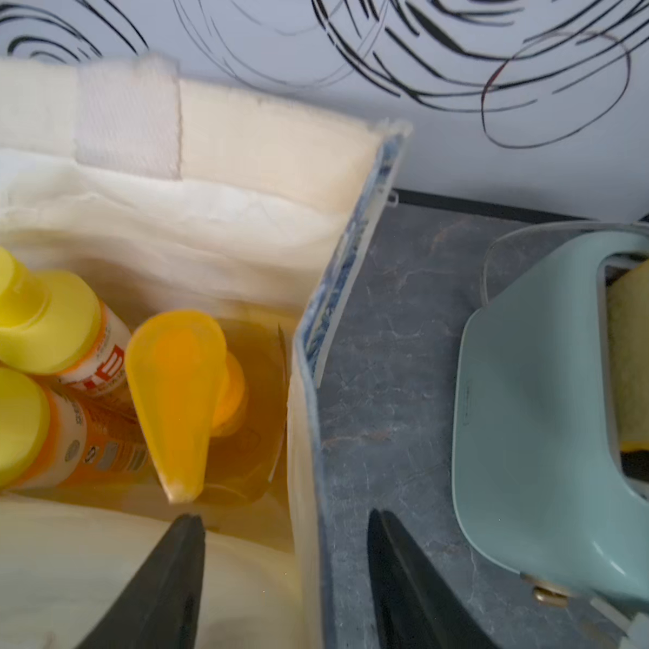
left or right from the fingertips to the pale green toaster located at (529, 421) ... Right
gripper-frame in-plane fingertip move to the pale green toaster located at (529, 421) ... Right: 0.167 m; down: 0.080 m
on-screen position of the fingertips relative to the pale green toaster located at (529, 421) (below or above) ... Below
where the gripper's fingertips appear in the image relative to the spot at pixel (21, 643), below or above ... Above
